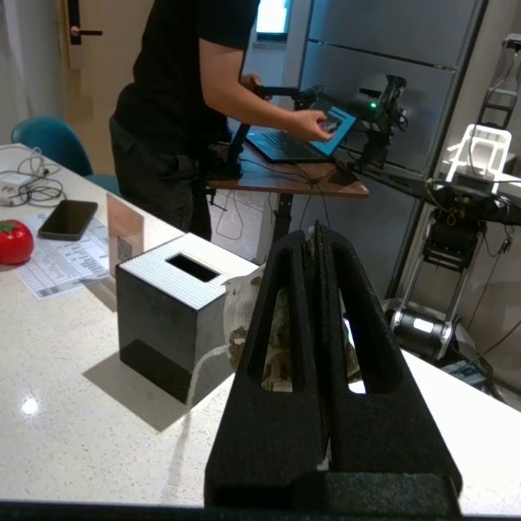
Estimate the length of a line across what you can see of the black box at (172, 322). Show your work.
Real size ≈ 20.5 cm
Opposite edges: (157, 385), (194, 236)
Size in the image = sqrt((194 - 157)^2 + (385 - 236)^2) = 154 px
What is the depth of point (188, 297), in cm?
53.0
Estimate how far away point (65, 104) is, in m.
2.402
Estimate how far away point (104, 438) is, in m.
0.534
